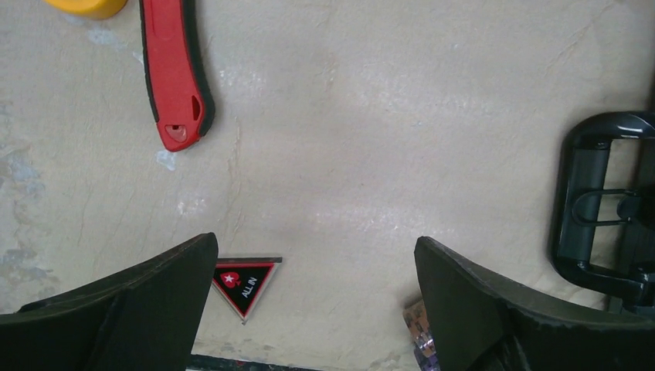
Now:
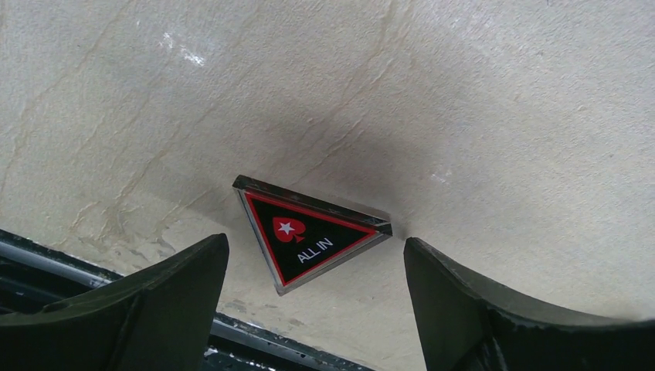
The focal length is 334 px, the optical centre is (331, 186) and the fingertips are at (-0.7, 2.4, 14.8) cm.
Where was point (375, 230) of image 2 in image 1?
[272, 263]
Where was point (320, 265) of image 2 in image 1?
[256, 296]
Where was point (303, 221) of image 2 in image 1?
[235, 271]
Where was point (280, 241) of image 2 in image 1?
[230, 287]
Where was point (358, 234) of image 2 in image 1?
[265, 269]
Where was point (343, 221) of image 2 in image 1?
[254, 263]
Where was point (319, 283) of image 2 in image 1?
[266, 310]
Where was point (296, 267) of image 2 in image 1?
[244, 301]
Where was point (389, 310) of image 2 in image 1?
[317, 316]
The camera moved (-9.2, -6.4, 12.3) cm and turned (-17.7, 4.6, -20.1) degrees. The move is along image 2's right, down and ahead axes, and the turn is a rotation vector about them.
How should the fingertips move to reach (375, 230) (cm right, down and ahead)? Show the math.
Match in image 1: (272, 263)
Lens distortion: small
With the camera's turn undone = (272, 263) rotated by (17.7, -4.6, 20.1) degrees = (240, 131)
Shift in x = 240 - 375 = -135 px
Pixels from centre = 240 - 331 = -91 px
Depth = (focal length · move right - pixels from centre · move ahead) / shift = (334 · (-9.2) - (-91) · 12.3) / (-135) = (-3072.8 - (-1119.3)) / (-135) = -1953.5 / (-135) = 14.5 cm
Right of the camera = (x - centre x) · depth / focal length = (375 - 331) · 14.5 / 334 = 1.9 cm
Down from the camera = (y - centre y) · depth / focal length = (230 - 186) · 14.5 / 334 = 1.9 cm
Offset = (right, down, depth) - fingertips = (1.9, 1.9, 14.5) - (-0.7, 2.4, 14.8) = (2.6, -0.5, -0.3) cm
Between the fingers? maybe
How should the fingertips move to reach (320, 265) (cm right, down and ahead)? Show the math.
Match in image 1: (256, 296)
Lens distortion: small
With the camera's turn undone = (256, 296) rotated by (17.7, -4.6, 20.1) degrees = (216, 156)
Shift in y = 156 - 265 = -109 px
Pixels from centre = 156 - 186 = -30 px
Depth = (focal length · move down - pixels from centre · move ahead) / shift = (334 · (-6.4) - (-30) · 12.3) / (-109) = (-2137.6 - (-369)) / (-109) = -1768.6 / (-109) = 16.2 cm
Right of the camera = (x - centre x) · depth / focal length = (320 - 331) · 16.2 / 334 = -0.5 cm
Down from the camera = (y - centre y) · depth / focal length = (265 - 186) · 16.2 / 334 = 3.8 cm
Offset = (right, down, depth) - fingertips = (-0.5, 3.8, 16.2) - (-0.7, 2.4, 14.8) = (0.2, 1.4, 1.4) cm
Between the fingers? no
